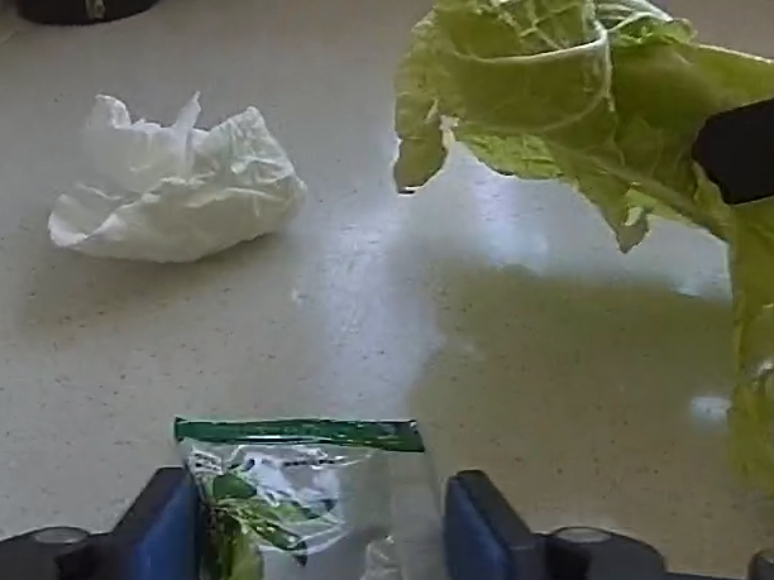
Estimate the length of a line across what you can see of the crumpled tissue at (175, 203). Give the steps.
True size ≈ 3.5 cm
Edges: (175, 118), (175, 263)
Size in pixels = 263 − 118 = 145 px
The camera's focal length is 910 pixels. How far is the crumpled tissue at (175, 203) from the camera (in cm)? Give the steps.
Distance from the camera = focal length × true size / size in pixels = 910 × 3.5 / 145 = 22.0 cm
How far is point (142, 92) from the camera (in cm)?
29.7
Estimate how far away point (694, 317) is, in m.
0.20
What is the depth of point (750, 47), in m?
0.36
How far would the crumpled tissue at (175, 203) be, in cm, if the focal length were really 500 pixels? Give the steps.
Distance from the camera = focal length × true size / size in pixels = 500 × 3.5 / 145 = 12.1 cm
